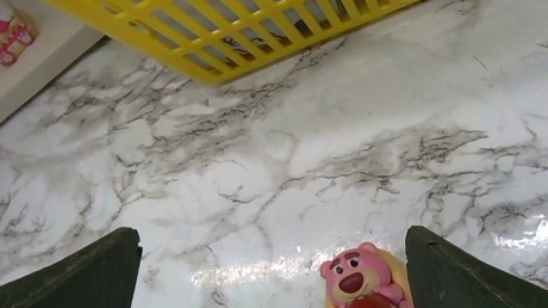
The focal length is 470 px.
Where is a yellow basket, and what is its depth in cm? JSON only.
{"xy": [234, 2], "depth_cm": 27.0}
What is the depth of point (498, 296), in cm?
8.8
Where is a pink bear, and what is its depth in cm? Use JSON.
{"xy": [359, 273], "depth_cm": 25.2}
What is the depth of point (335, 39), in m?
0.341
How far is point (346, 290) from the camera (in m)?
0.252
